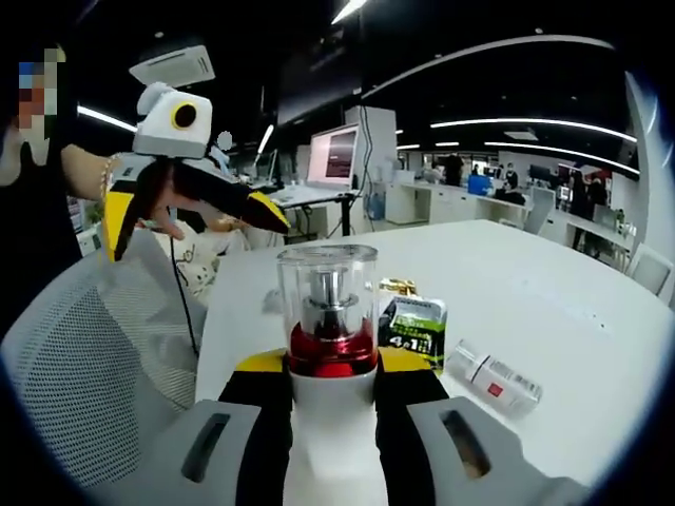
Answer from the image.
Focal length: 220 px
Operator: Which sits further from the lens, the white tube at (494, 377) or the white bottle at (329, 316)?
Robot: the white tube
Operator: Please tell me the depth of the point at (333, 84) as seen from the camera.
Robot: around 55.8 cm
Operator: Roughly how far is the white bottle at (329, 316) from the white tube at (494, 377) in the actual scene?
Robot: around 20.1 cm
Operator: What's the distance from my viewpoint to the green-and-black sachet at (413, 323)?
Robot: around 28.6 cm
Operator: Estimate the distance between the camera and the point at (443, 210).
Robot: around 266.6 cm
